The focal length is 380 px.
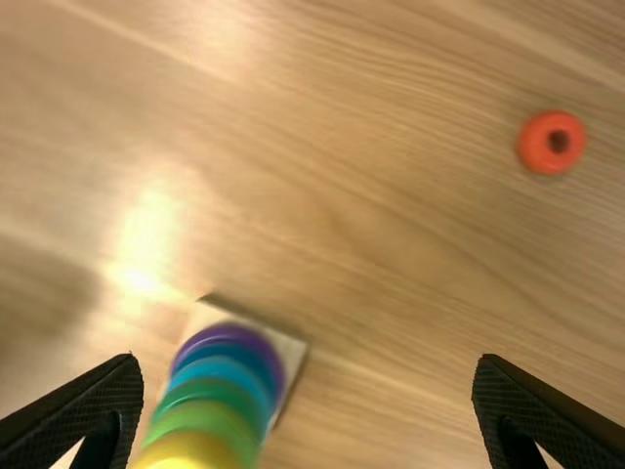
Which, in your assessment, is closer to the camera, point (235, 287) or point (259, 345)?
point (259, 345)

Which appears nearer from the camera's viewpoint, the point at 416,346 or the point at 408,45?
the point at 408,45

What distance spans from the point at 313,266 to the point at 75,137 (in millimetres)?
196

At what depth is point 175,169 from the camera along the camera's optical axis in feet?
0.90

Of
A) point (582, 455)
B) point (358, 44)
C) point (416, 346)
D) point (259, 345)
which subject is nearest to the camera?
point (582, 455)

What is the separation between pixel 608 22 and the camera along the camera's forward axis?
27.1cm

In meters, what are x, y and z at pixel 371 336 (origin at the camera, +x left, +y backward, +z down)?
(-0.050, -0.289, 0.077)

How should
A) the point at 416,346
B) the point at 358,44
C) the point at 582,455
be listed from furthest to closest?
the point at 416,346
the point at 358,44
the point at 582,455

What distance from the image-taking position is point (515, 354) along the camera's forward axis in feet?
0.96

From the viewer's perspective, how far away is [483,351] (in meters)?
0.29

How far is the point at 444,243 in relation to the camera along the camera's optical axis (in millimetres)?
284

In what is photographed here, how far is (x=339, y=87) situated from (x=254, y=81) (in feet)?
0.20

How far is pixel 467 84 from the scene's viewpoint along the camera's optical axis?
27.3 cm

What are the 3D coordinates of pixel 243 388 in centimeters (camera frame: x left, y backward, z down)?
(3.4, -20.3, 8.2)

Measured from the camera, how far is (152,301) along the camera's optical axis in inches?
11.12

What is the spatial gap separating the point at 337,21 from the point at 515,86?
0.14 metres

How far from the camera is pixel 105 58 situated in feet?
0.87

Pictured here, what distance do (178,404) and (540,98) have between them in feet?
1.02

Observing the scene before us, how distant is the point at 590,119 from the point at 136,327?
37.2cm

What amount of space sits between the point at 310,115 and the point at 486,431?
231 mm

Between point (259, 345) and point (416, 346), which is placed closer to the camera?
point (259, 345)

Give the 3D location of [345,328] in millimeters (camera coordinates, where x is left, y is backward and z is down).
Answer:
(-30, -288, 70)

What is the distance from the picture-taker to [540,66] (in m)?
0.27
